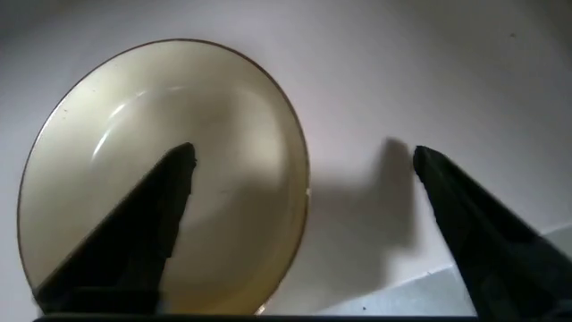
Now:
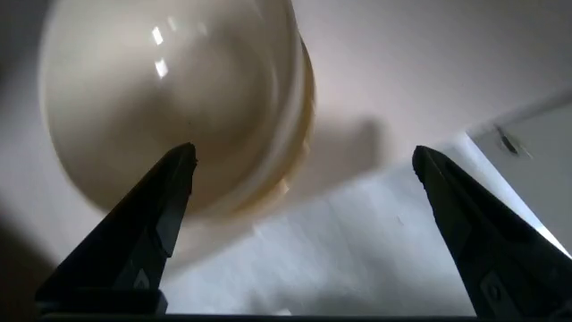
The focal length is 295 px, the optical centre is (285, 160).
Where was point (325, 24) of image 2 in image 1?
[321, 103]
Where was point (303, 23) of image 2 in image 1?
[294, 98]
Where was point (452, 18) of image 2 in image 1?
[473, 116]
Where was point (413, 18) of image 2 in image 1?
[427, 110]
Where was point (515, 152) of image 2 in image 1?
hidden
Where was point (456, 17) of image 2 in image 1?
[477, 115]
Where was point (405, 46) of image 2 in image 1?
[418, 141]
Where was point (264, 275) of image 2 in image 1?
out of view
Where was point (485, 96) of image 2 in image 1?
[521, 213]
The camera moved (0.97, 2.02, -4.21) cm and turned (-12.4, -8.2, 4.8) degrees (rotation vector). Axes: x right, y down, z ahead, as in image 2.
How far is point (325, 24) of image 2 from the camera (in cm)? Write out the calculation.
Same point in image 1: (321, 103)
Lens distortion: small
Without the rotation = (321, 103) rotated by (12.4, 8.2, -4.8) degrees = (361, 25)
Disparity in x = 361 - 325 = 36 px
Pixels from centre = 361 - 285 = 76 px
Depth = (focal length * move right - pixels from centre * move ahead) / disparity = (295 * 0.97 - 76 * (-4.21)) / 36 = (286.15 - (-319.96)) / 36 = 606.11 / 36 = 16.8 cm
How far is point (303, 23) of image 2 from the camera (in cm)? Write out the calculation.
Same point in image 1: (294, 98)
Lens distortion: small
Without the rotation = (294, 98) rotated by (12.4, 8.2, -4.8) degrees = (331, 23)
Disparity in x = 331 - 303 = 28 px
Pixels from centre = 331 - 285 = 46 px
Depth = (focal length * move right - pixels from centre * move ahead) / disparity = (295 * 0.97 - 46 * (-4.21)) / 28 = (286.15 - (-193.66)) / 28 = 479.81 / 28 = 17.1 cm
